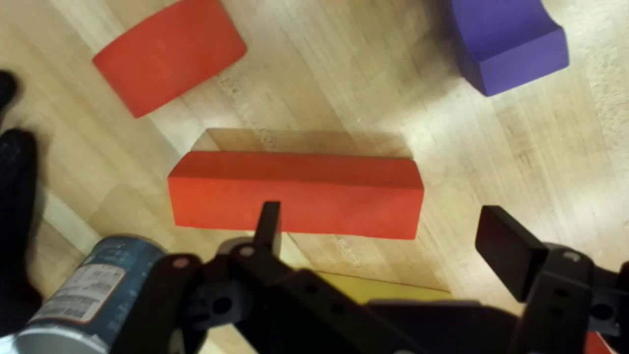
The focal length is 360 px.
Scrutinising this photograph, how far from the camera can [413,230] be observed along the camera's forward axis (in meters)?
0.209

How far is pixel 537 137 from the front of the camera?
219 millimetres

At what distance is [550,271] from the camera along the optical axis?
0.333 ft

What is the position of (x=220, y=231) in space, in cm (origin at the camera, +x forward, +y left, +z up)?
(27.5, 7.2, -4.1)

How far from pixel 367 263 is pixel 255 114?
0.141 metres

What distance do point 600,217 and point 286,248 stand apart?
0.717ft

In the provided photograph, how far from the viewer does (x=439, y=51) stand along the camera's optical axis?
200mm

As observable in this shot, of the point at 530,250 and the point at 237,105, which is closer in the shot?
the point at 530,250

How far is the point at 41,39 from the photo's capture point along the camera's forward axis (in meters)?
0.215

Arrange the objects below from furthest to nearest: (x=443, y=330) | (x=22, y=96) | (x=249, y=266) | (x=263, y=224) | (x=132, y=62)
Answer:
(x=22, y=96) → (x=132, y=62) → (x=263, y=224) → (x=249, y=266) → (x=443, y=330)

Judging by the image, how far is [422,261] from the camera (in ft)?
0.893

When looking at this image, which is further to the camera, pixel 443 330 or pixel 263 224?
pixel 263 224

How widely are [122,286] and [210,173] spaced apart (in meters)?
0.114

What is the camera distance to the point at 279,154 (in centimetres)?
23.2

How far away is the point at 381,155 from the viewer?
233 mm

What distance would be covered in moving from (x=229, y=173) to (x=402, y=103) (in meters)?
0.111

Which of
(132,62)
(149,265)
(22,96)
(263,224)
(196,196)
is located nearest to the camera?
(263,224)

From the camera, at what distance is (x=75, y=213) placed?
27.7 cm

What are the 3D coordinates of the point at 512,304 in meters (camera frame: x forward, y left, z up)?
(0.286, -0.156, -0.101)

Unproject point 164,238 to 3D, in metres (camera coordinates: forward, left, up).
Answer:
(0.282, 0.117, -0.048)

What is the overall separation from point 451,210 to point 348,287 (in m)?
0.097

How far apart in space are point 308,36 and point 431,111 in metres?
0.085

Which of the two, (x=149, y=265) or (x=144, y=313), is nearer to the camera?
(x=144, y=313)
